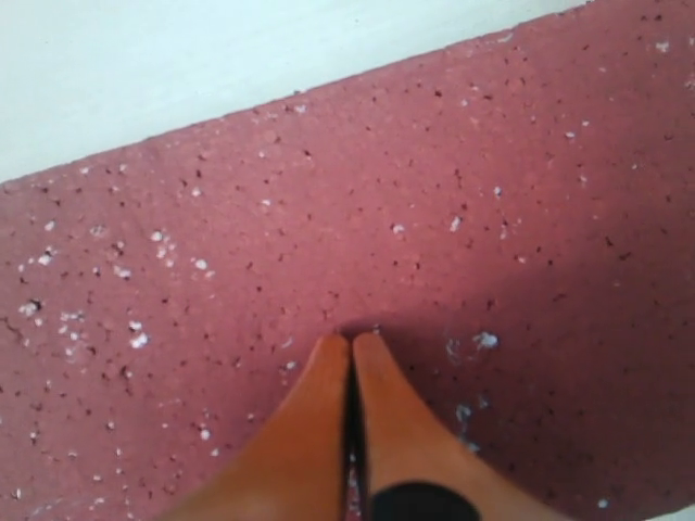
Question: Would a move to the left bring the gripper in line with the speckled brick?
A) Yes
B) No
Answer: B

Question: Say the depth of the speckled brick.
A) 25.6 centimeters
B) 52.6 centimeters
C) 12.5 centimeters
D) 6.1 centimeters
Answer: C

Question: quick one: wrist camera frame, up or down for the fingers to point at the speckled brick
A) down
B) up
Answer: B

